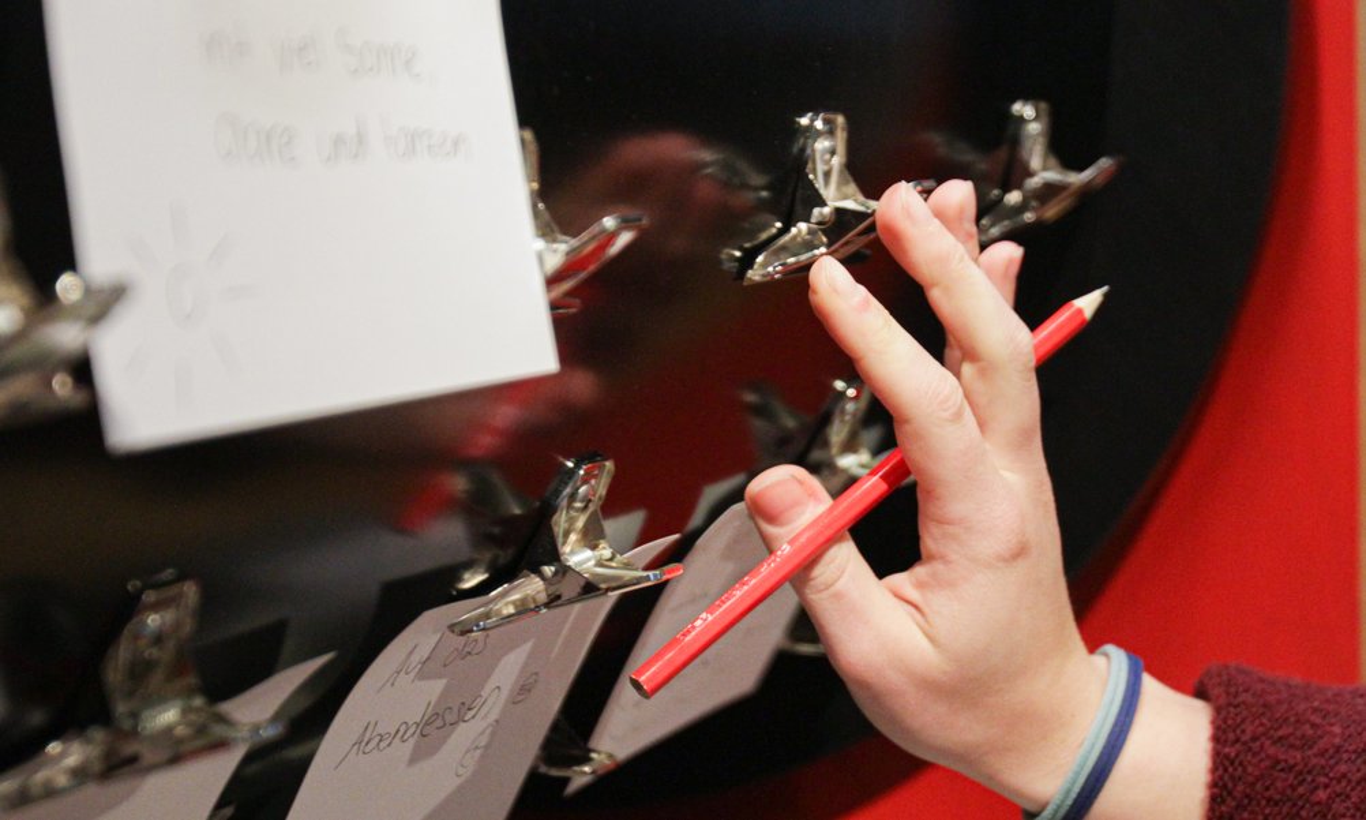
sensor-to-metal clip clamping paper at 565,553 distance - 0.48 metres
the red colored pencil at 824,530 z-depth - 0.49 metres
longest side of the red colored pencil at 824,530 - 0.17 metres
